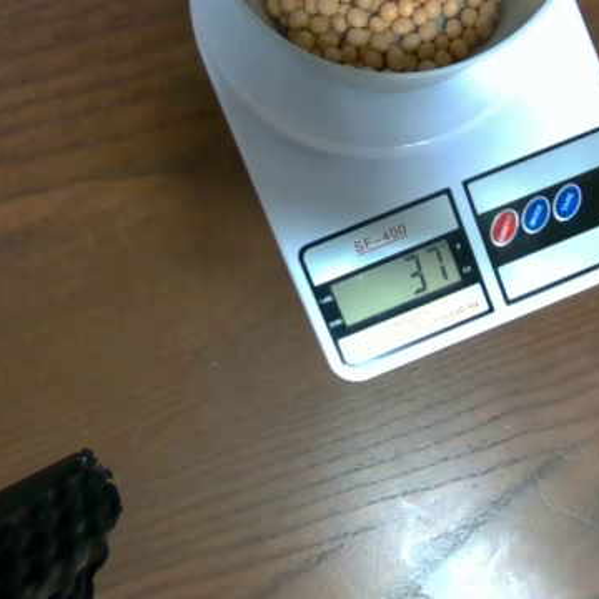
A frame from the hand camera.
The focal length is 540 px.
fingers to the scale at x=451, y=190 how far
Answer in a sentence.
From the end effector fingertips to the scale at x=451, y=190 it is 153 mm.
